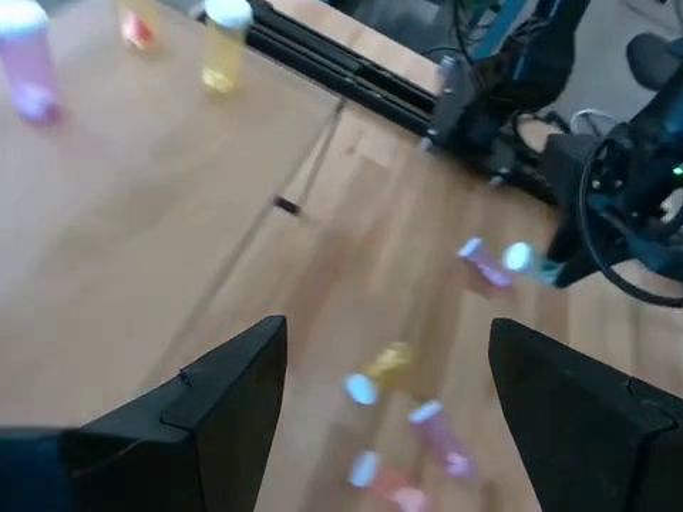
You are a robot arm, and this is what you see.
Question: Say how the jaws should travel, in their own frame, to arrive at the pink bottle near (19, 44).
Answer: 17.8cm left; 7.9cm up; 15.2cm forward

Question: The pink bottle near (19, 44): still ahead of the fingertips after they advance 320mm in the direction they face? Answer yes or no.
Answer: no

